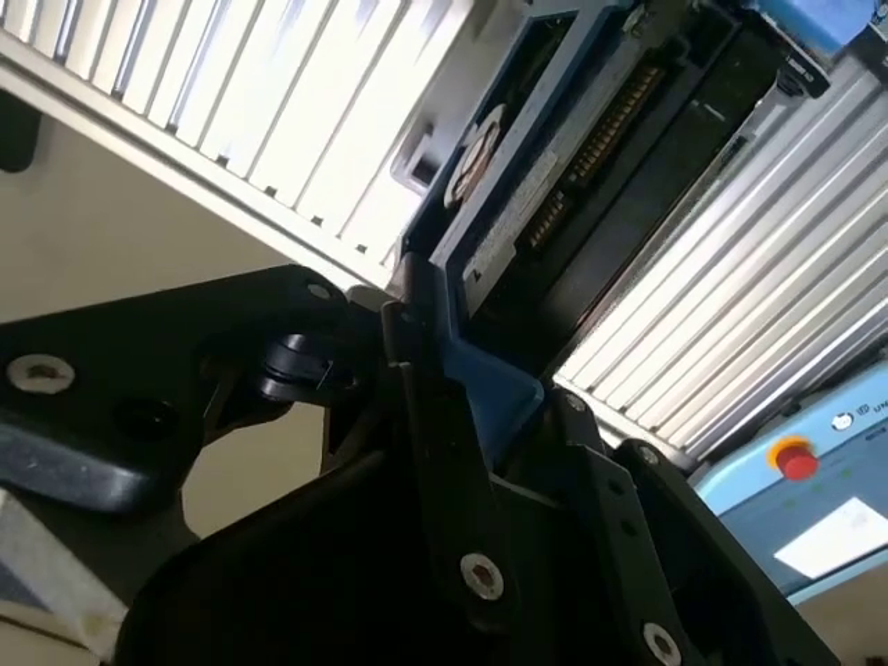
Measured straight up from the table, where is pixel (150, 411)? 35.9 cm
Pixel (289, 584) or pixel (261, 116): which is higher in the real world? Pixel (289, 584)
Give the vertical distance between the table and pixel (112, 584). 37.7 cm
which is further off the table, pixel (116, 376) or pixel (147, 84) Pixel (116, 376)
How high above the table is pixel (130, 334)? 34.7 cm
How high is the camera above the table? 41.5 cm
